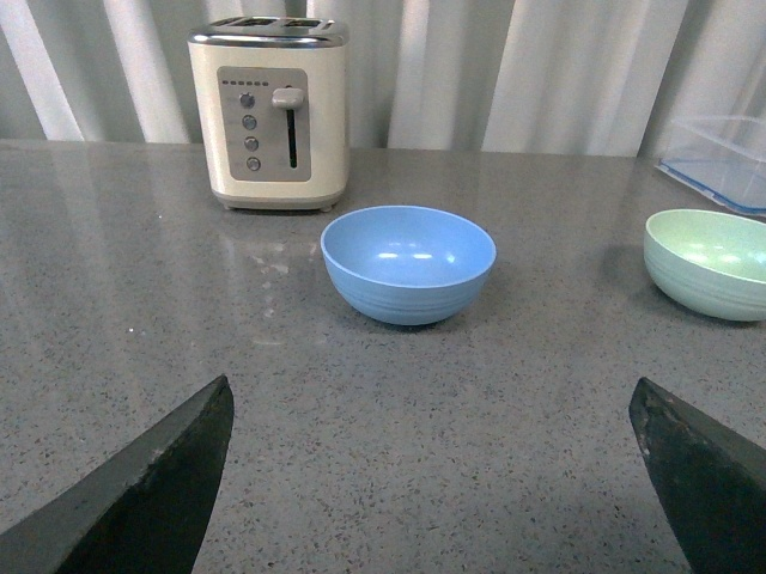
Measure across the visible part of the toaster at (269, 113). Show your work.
True span ≈ 14.7 cm
Edge pixels: (199, 114), (347, 112)
Span in pixels = √((347 - 199)² + (114 - 112)²) = 148 px
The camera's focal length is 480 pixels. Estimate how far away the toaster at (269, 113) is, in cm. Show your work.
Distance from the camera = focal length · true span / span in pixels = 480 · 14.7 / 148 = 47.7 cm
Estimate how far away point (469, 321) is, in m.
0.383
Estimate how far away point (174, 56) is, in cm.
69.7
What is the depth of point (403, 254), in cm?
44.0
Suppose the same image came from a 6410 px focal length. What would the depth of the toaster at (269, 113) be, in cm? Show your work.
Distance from the camera = focal length · true span / span in pixels = 6410 · 14.7 / 148 = 636.7 cm
